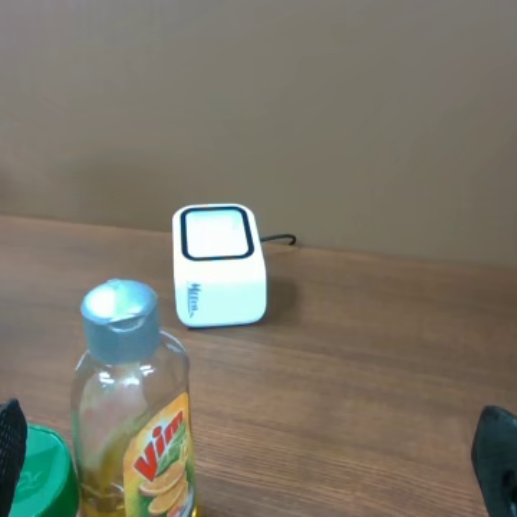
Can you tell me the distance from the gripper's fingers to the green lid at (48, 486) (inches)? I'd put it at 6 in.
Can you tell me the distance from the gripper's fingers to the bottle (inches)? I'd put it at 5 in.
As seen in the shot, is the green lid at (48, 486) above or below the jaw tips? The green lid at (48, 486) appears below the jaw tips in the shot.
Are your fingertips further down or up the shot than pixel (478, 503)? The fingertips are further up in the shot.
